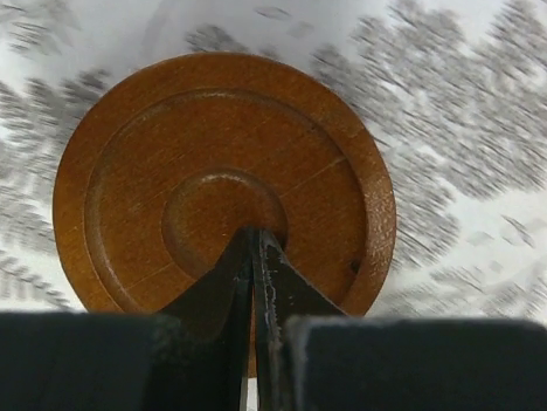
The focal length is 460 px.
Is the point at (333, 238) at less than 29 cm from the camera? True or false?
true
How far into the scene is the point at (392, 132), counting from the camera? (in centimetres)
14.4
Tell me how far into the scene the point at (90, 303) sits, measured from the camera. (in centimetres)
14.7
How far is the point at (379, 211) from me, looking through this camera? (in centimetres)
14.2
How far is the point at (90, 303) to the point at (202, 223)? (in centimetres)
4.6
